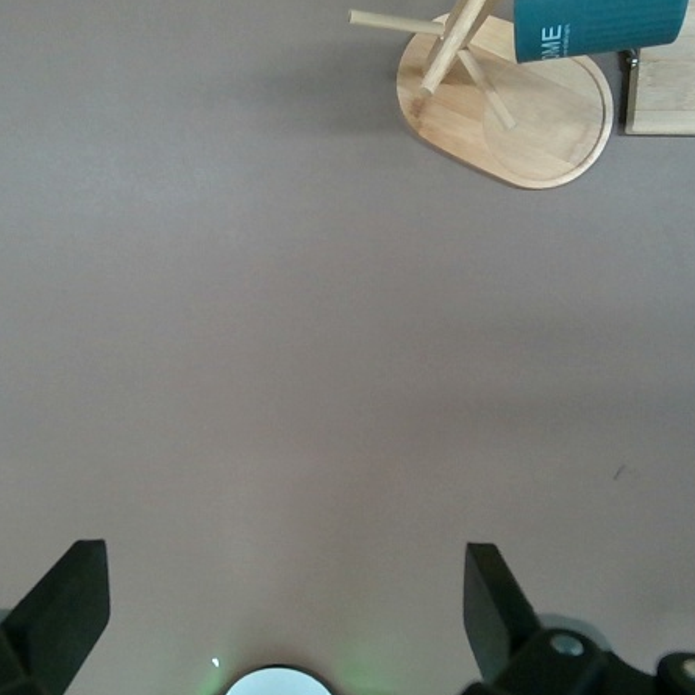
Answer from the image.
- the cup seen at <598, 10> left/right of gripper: right
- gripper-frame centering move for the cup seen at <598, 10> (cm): right by 17.5; up by 24.8
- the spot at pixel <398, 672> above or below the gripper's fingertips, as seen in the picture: below
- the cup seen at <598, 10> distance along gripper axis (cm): 21.8
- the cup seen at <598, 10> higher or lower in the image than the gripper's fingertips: higher
